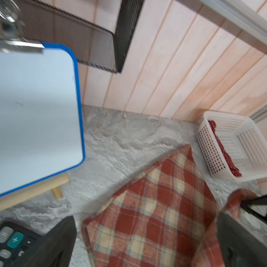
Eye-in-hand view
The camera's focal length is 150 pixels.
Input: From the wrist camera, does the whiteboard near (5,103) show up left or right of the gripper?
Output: left
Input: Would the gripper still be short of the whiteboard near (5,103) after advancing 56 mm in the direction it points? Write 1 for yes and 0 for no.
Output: 1
